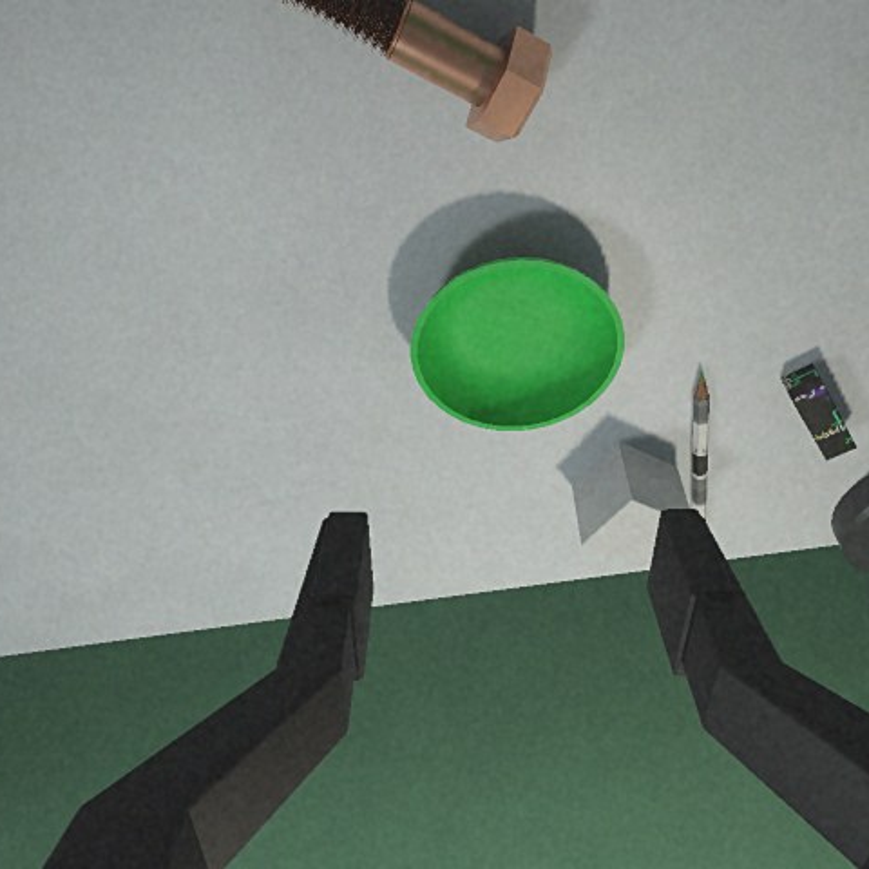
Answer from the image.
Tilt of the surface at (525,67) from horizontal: 59°
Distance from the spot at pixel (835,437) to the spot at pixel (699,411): 6.7cm
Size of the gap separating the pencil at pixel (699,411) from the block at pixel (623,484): 0.7cm
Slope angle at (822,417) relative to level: 0°
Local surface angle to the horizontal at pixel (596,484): 90°
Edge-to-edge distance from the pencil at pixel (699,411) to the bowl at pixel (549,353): 5.1cm
